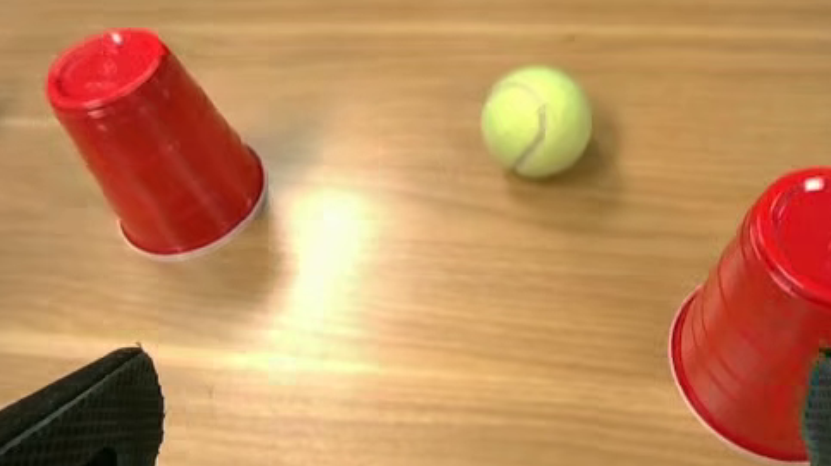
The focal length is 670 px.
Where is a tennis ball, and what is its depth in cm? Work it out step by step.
Position in the image: (535, 116)
Opposite edges: (536, 66), (536, 176)
Apparent span = 176 - 66 = 110 px
Actual span ≈ 6.4 cm
Depth = focal length × actual span / apparent span = 670 × 6.4 / 110 = 39.0 cm
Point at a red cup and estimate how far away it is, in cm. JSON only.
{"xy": [826, 265], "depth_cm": 23.5}
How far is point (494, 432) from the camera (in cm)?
31.8
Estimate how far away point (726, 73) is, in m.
0.459
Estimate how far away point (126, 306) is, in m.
0.384
